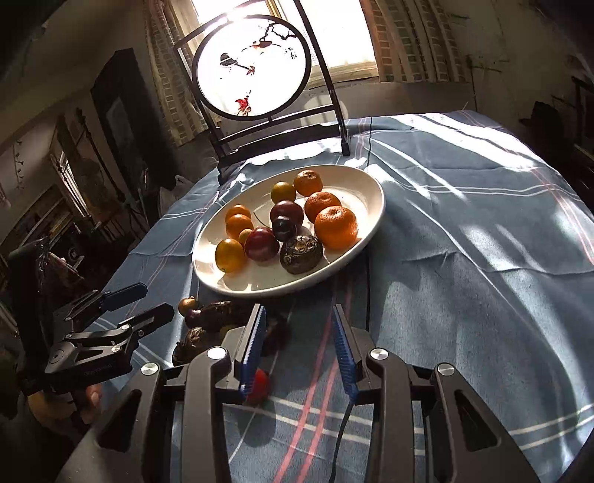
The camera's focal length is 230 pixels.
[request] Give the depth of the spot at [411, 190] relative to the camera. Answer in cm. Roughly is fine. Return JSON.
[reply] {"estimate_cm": 29}
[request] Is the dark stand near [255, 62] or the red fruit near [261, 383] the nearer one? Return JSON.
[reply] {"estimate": "red fruit"}
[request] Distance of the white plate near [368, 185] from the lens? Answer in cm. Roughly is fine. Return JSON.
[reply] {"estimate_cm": 28}
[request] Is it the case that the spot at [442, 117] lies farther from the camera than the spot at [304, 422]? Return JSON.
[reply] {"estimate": true}
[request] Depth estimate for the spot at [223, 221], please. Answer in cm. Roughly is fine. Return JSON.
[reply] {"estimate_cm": 35}
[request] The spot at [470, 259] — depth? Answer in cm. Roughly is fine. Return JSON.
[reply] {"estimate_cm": 18}
